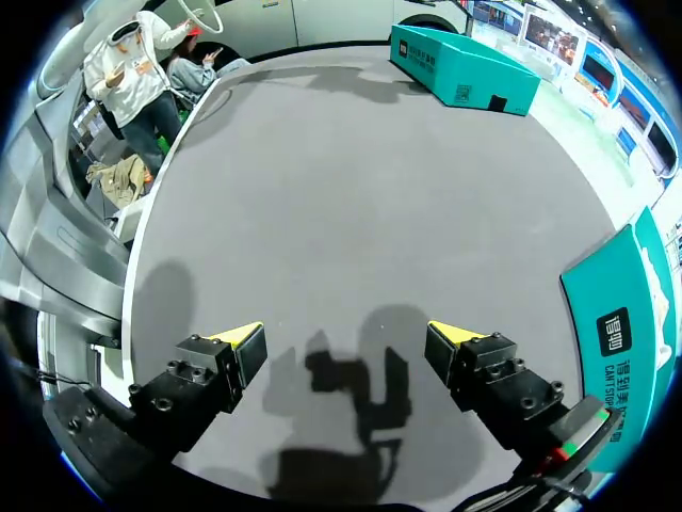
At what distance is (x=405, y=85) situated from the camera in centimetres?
43.9

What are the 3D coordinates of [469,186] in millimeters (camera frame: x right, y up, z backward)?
(174, 84, -278)

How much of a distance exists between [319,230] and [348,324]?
109mm

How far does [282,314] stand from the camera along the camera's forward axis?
0.21m

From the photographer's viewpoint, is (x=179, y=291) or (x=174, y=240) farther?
(x=174, y=240)

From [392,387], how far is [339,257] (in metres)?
0.14

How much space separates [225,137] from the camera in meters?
0.37

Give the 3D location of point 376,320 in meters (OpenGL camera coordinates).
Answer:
(0.029, -0.071, -0.206)

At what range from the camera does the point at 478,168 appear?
296mm

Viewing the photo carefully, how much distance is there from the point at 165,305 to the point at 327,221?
24.3cm

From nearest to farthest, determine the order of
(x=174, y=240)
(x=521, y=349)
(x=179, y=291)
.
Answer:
(x=521, y=349)
(x=179, y=291)
(x=174, y=240)

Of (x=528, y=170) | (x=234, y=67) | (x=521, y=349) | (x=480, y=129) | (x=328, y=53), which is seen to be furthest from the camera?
(x=234, y=67)

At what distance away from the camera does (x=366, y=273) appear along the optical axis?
0.23 m

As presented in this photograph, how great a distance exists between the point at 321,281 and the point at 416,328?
0.11 m

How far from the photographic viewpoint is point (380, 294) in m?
0.22

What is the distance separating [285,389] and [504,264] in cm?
27.6

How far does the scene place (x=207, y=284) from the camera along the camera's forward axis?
0.23 meters

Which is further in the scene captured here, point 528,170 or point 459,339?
point 528,170

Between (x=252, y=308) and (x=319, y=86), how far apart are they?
19.94 inches

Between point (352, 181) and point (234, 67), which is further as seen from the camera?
point (234, 67)

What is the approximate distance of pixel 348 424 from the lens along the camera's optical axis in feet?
0.52

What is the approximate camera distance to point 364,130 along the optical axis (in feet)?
1.12

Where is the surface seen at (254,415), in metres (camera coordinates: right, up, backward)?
(-0.091, -0.168, -0.163)
